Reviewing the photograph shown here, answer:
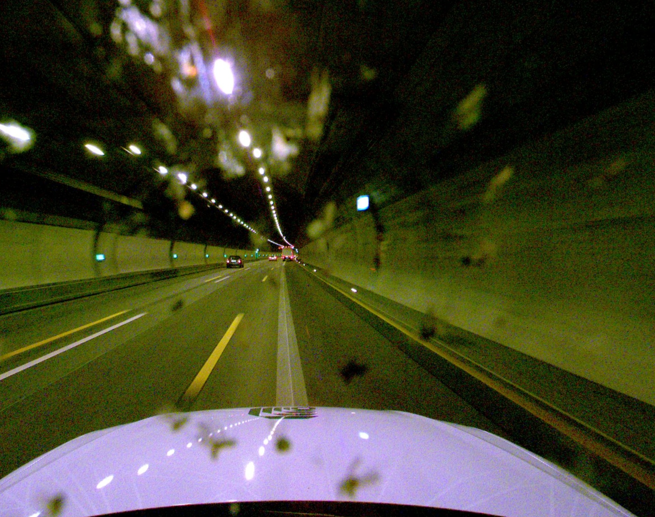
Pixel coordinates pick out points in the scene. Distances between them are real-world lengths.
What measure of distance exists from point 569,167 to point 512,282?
2.01 meters

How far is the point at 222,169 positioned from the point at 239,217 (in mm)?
35135

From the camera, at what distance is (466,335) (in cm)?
735

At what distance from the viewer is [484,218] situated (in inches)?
311

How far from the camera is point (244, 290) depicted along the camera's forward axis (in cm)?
1702

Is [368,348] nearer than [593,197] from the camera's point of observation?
No

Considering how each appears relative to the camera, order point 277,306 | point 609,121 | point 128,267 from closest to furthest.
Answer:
point 609,121
point 277,306
point 128,267

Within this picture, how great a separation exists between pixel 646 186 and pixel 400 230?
27.2ft

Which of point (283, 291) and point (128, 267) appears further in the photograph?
point (128, 267)

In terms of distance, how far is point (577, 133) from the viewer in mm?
5336

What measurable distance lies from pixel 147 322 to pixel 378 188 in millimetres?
8375

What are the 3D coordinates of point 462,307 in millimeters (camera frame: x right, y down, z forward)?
(2525, 921, 8321)

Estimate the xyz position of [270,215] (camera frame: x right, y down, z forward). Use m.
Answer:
(-9.57, -6.92, 66.45)

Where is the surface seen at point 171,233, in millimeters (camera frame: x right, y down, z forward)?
(-17101, -2632, 42948)

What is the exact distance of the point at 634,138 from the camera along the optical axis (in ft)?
15.2

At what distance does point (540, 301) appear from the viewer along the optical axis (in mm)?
6148

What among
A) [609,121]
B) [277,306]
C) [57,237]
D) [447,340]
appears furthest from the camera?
[57,237]

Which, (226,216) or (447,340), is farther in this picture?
(226,216)

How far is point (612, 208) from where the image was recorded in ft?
16.5

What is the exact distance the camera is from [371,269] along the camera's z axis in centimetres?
1662

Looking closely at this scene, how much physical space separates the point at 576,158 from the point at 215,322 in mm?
7011

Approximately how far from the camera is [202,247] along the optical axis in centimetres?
6222

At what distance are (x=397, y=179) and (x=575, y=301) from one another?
6.98m
